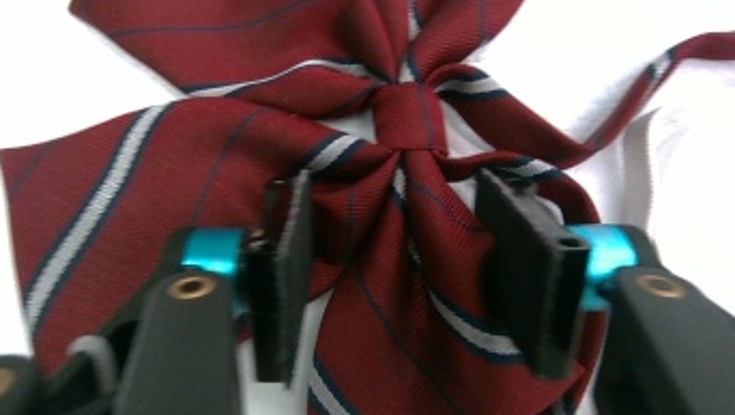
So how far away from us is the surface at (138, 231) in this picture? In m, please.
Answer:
0.094m
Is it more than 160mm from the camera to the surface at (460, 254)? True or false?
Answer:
false
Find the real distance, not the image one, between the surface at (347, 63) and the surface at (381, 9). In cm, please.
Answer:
2.2cm
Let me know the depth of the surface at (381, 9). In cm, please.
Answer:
11.4cm
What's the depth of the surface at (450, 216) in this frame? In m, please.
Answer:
0.093m
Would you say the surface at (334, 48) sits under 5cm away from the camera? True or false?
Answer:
false
